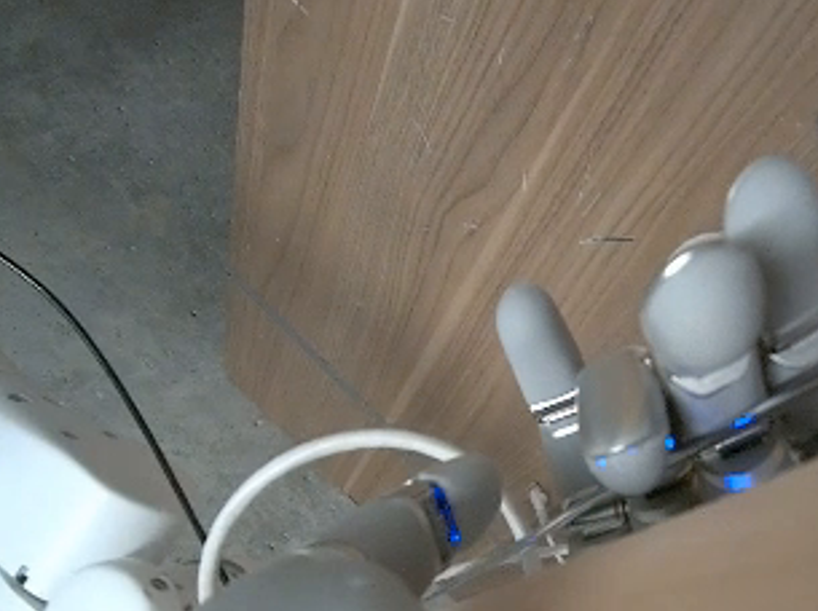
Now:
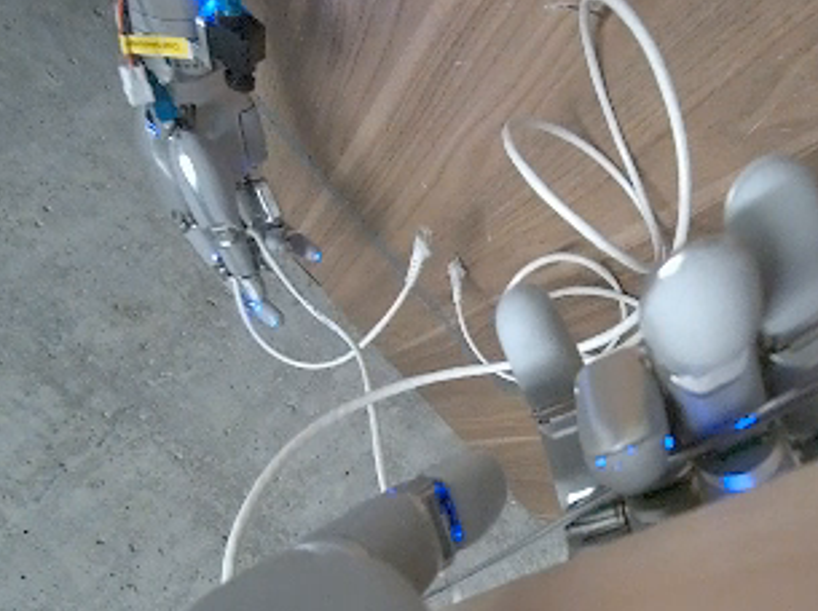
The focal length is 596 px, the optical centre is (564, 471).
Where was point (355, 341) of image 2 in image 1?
hidden
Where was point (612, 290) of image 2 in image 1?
hidden
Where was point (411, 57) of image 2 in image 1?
[460, 305]
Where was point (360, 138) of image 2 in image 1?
[413, 380]
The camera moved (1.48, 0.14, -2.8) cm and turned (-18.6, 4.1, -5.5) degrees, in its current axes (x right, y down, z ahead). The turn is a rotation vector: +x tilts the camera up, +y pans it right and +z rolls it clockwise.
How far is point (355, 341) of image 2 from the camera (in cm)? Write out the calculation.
Match in image 1: hidden, so can't triangulate
Depth ≈ 85.4 cm
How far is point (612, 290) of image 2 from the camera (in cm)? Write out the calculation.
Match in image 1: hidden, so can't triangulate
Depth ≈ 47.4 cm
